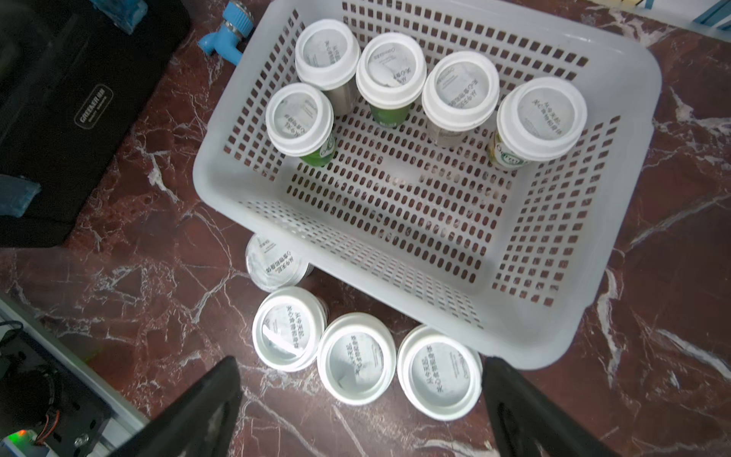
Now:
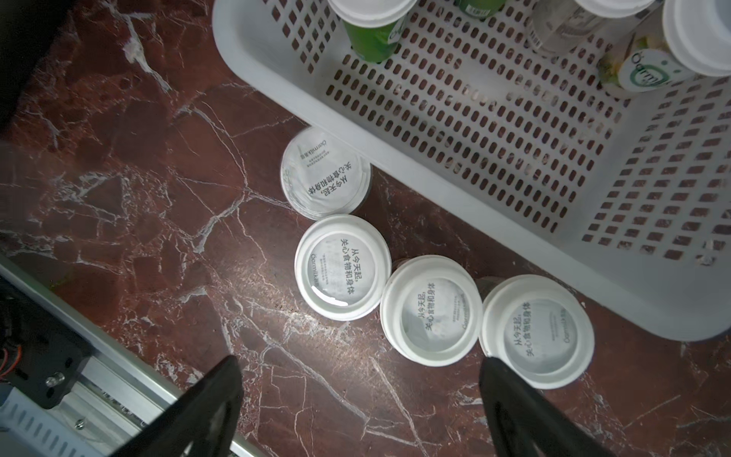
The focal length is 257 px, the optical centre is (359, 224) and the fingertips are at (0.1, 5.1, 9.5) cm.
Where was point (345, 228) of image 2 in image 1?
[288, 298]
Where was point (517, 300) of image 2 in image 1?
[417, 345]
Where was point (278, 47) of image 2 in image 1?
[242, 174]
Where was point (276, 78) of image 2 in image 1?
[233, 204]
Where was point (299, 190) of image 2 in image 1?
[259, 271]
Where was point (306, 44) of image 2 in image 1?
[265, 165]
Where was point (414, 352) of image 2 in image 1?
[339, 394]
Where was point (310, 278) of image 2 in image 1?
[264, 339]
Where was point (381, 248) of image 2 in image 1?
[315, 311]
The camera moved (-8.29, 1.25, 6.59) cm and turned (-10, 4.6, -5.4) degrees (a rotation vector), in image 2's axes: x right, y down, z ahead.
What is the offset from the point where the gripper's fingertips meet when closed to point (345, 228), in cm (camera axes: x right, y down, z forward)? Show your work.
Same point in image 1: (288, 298)
Lens distortion: small
Without the rotation = (288, 298) rotated by (10, -4.6, 5.4) degrees = (263, 245)
Parallax in x = 263 - 345 = -82 px
Pixels from centre = 263 - 359 = -96 px
Depth = (focal length × move right - pixels from centre × move ahead) / parallax = (257 × (-8.29) - (-96) × 6.59) / (-82) = (-2130.53 - (-632.64)) / (-82) = -1497.89 / (-82) = 18.3 cm
Right of the camera = (x - centre x) × depth / focal length = (345 - 359) × 18.3 / 257 = -1.0 cm
Down from the camera = (y - centre y) × depth / focal length = (228 - 224) × 18.3 / 257 = 0.3 cm
From the fingertips = (right, down, depth) - fingertips = (-1.0, 0.3, 18.3) - (0.1, 5.1, 9.5) = (-1.1, -4.8, 8.8) cm
Would the fingertips close on that exact spot? no
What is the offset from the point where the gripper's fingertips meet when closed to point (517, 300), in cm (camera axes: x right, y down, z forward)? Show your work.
Same point in image 1: (417, 345)
Lens distortion: small
Without the rotation = (417, 345) rotated by (10, -4.6, 5.4) degrees = (384, 296)
Parallax in x = 384 - 517 = -133 px
Pixels from centre = 384 - 359 = 25 px
Depth = (focal length × move right - pixels from centre × move ahead) / parallax = (257 × (-8.29) - 25 × 6.59) / (-133) = (-2130.53 - 164.75) / (-133) = -2295.28 / (-133) = 17.3 cm
Right of the camera ≈ 10.7 cm
Down from the camera ≈ 4.8 cm
From the fingertips = (right, down, depth) - fingertips = (10.7, 4.8, 17.3) - (0.1, 5.1, 9.5) = (10.6, -0.3, 7.8) cm
Would the fingertips close on that exact spot? no
